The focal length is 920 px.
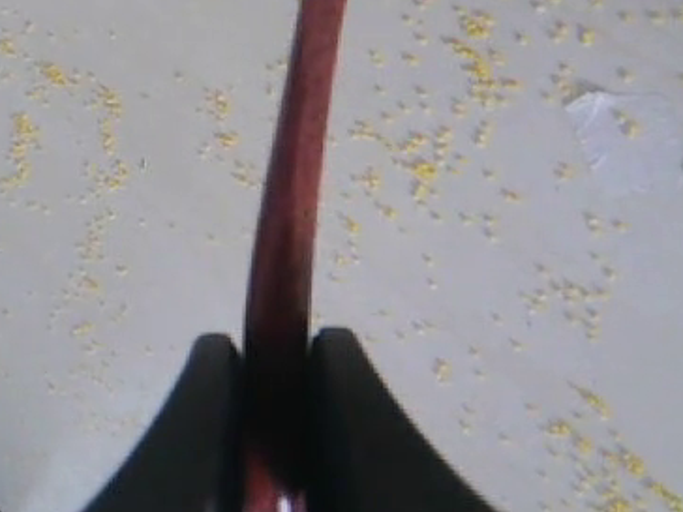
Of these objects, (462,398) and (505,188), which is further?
(462,398)

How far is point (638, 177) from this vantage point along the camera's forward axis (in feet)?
0.646

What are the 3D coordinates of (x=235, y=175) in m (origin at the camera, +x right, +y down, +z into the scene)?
(-0.030, -0.023, 0.263)

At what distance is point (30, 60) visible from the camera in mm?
303

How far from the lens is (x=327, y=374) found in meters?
0.105

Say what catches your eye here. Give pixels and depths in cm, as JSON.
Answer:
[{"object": "wooden spoon", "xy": [310, 102], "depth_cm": 11.4}]

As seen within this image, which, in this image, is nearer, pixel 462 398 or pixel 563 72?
pixel 563 72

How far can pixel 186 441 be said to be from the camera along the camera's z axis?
9.0 cm

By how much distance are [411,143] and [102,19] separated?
0.115 m

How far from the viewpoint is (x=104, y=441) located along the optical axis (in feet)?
1.113

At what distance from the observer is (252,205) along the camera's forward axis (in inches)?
10.32

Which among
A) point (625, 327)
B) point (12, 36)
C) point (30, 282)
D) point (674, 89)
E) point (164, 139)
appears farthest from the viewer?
point (30, 282)

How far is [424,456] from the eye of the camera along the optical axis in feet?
0.295

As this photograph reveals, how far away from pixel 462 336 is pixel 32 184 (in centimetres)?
17.0

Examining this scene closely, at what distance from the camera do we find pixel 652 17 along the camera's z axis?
0.185 meters

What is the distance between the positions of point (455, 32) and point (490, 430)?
98 millimetres

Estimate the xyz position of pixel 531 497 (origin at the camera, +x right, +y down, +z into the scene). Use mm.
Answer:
(45, 58, 237)

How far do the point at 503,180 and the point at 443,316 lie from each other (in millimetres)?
40
